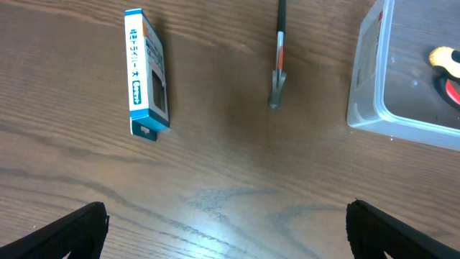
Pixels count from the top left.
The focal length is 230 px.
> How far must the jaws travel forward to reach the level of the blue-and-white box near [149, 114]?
16.0cm
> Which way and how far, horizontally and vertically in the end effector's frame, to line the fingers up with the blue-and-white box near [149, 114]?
left: 8.8cm, down: 2.3cm
